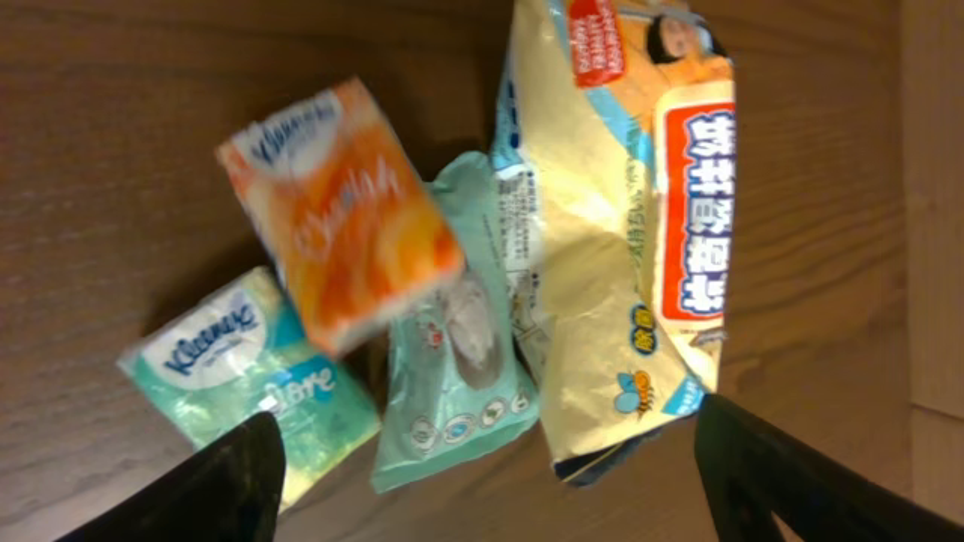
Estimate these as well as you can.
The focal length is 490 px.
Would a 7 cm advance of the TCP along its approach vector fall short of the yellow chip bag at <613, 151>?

Yes

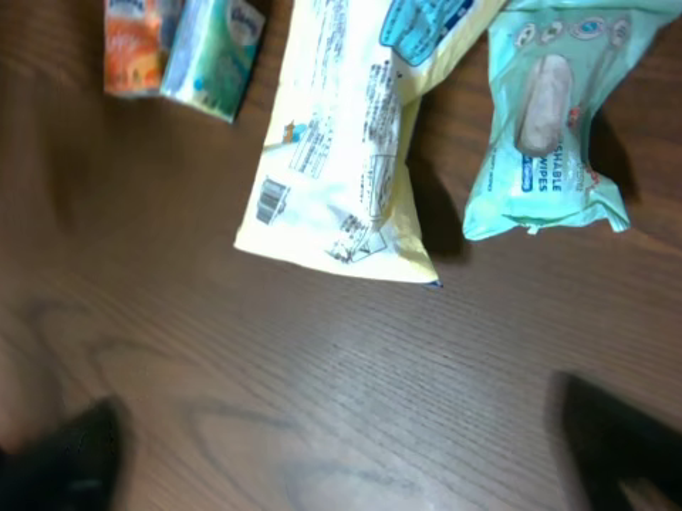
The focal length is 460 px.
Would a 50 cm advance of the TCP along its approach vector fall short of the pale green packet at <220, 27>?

No

